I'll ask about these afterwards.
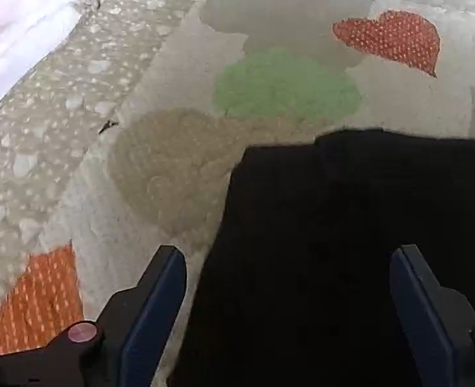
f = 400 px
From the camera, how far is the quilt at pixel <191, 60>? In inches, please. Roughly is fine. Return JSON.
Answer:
{"result_in": 11}
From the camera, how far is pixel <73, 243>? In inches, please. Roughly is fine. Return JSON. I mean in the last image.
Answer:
{"result_in": 8}
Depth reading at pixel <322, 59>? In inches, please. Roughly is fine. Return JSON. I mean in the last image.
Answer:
{"result_in": 11}
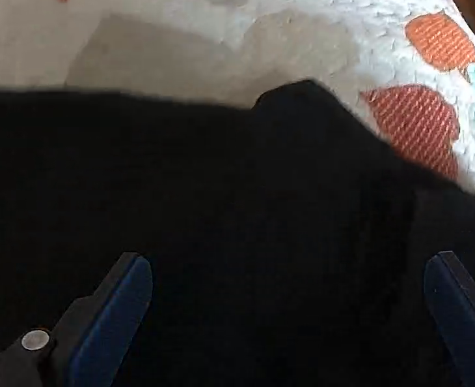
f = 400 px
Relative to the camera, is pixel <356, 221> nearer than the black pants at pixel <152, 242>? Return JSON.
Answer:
{"result": false}
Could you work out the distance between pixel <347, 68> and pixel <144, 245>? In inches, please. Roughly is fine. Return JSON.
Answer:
{"result_in": 8}
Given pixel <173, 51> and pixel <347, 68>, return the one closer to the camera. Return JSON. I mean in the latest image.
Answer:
{"result": "pixel <173, 51>"}
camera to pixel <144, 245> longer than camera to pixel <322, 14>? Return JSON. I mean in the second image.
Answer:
{"result": false}
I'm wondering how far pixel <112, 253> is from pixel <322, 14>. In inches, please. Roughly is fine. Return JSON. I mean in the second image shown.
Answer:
{"result_in": 9}
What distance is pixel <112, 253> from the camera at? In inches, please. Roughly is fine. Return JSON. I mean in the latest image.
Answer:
{"result_in": 6}
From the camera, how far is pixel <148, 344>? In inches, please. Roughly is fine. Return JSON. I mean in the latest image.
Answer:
{"result_in": 6}
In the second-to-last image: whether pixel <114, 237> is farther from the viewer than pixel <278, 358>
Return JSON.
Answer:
{"result": true}
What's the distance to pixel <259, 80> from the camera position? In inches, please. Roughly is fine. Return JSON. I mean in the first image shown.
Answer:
{"result_in": 10}
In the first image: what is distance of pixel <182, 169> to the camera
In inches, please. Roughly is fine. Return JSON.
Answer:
{"result_in": 9}
